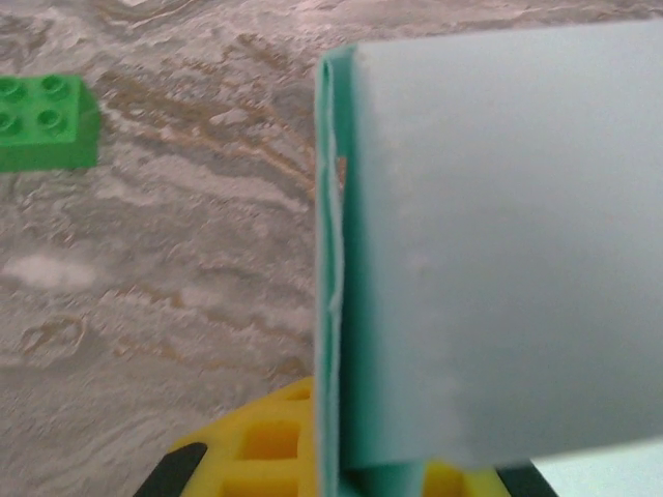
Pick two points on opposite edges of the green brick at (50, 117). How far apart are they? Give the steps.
Real size: about 3.7 cm
Opposite edges: (50, 75), (50, 169)
Size in the image = 169 - 75 = 94 px
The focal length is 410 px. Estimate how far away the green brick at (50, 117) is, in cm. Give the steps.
Distance = focal length * real size / size in the image = 410 * 3.7 / 94 = 16.1 cm
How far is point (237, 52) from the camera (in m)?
0.200
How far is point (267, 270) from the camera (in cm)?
16.4
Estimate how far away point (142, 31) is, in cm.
19.9
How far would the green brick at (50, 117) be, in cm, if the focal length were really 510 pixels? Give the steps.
Distance = focal length * real size / size in the image = 510 * 3.7 / 94 = 20.1 cm
